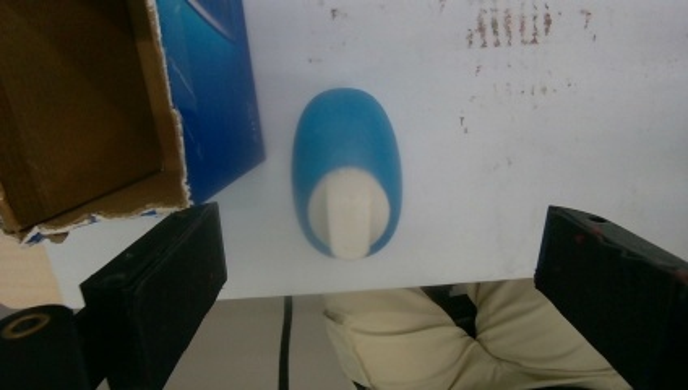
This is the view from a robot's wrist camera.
Operator: Tell me which of the spot at (518, 140) and the spot at (242, 156) sits nearer to the lens.
A. the spot at (242, 156) B. the spot at (518, 140)
Robot: A.
Operator: Estimate, in the real 3D scene, the distance from the spot at (242, 156) to the spot at (448, 231).
A. 84 millimetres B. 131 millimetres C. 204 millimetres
Robot: C.
Operator: How far into the scene is the spot at (500, 257), counting from the camera?
A. 239 millimetres B. 346 millimetres C. 165 millimetres
Robot: B.
Operator: For the spot at (578, 312) and the spot at (289, 218), which is farther from the camera?
A. the spot at (578, 312) B. the spot at (289, 218)
Robot: B.
